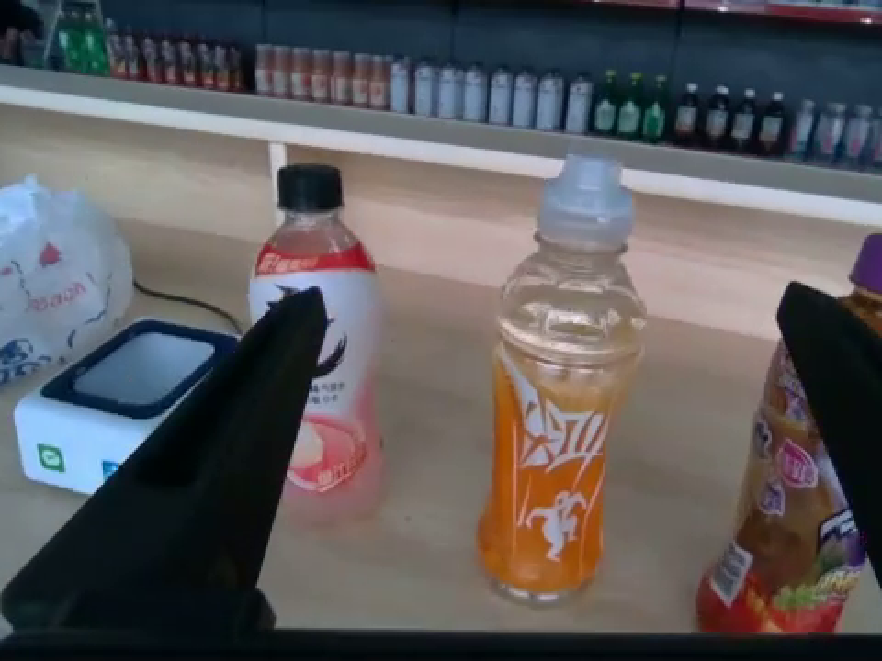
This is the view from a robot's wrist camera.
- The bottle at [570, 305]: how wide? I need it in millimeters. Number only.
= 59
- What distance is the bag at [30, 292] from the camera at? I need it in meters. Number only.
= 0.436
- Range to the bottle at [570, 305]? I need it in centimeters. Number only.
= 24.9
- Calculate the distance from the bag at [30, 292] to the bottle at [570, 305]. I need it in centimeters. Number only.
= 42.2
